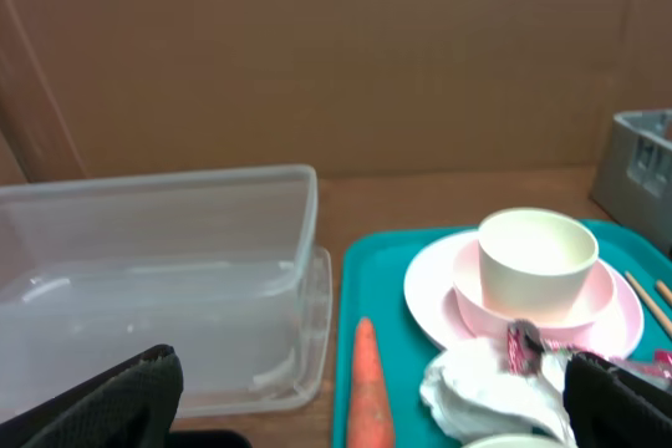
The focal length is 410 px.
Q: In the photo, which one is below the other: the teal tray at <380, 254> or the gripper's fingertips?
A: the gripper's fingertips
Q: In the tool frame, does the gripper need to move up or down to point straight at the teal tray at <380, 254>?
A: down
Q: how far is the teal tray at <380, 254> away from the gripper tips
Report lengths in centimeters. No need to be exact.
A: 33 centimetres
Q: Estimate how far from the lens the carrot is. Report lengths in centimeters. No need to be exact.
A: 23 centimetres
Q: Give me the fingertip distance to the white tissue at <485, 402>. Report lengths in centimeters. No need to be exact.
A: 15 centimetres
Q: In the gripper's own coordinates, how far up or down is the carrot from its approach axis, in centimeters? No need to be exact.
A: 13 centimetres down
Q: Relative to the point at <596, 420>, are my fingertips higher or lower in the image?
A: higher
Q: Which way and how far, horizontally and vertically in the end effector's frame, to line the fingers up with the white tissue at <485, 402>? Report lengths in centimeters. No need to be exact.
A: 6 centimetres right; 11 centimetres down
